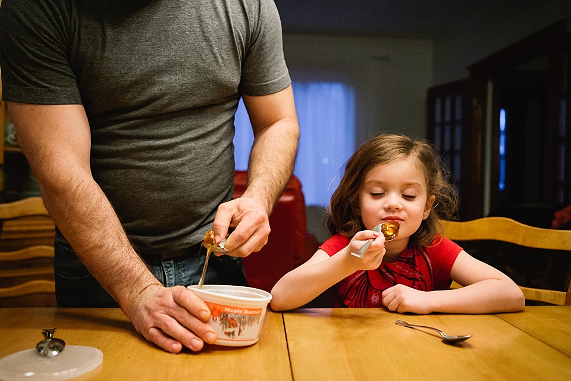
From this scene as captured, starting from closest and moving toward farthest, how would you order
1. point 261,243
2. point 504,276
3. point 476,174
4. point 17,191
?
point 261,243
point 504,276
point 17,191
point 476,174

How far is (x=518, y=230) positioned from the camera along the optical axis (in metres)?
1.50

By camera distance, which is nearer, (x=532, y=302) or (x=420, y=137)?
(x=532, y=302)

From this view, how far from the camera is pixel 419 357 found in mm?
783

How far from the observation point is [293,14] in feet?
23.8

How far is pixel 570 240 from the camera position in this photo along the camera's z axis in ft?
4.47

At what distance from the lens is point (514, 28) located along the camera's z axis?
19.6 feet

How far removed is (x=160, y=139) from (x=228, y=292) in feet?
1.47

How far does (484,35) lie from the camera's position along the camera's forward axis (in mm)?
6625

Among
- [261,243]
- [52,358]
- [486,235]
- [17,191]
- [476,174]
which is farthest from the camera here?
[476,174]

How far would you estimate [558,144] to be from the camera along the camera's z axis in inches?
198

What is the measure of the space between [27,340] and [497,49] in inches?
261

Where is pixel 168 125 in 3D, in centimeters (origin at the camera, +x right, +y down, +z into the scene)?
(-28, -15, 118)

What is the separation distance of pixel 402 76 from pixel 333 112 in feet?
4.27

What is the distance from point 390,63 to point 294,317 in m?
7.84

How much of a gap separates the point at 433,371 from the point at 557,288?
10.1ft

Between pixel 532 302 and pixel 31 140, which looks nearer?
pixel 31 140

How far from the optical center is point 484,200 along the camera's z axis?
6.82m

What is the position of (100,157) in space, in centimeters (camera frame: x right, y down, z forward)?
(-44, -8, 118)

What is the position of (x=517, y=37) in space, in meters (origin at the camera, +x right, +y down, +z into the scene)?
(2.76, -1.82, 5.90)

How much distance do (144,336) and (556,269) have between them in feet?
10.8

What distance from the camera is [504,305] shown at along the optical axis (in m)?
1.09

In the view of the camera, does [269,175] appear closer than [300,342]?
No
